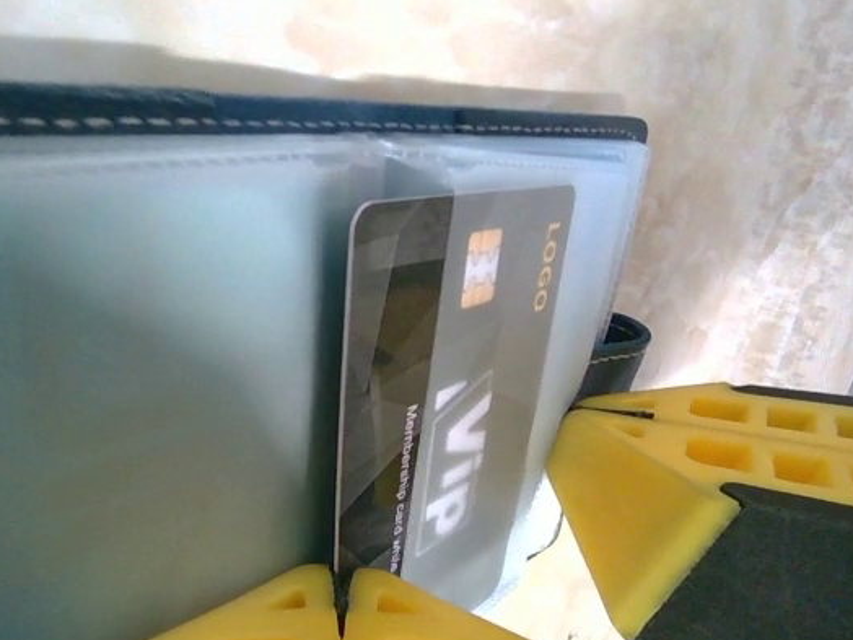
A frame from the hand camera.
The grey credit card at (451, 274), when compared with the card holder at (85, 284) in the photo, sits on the right.
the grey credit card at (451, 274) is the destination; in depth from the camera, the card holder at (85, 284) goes farther
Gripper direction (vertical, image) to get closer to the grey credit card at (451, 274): up.
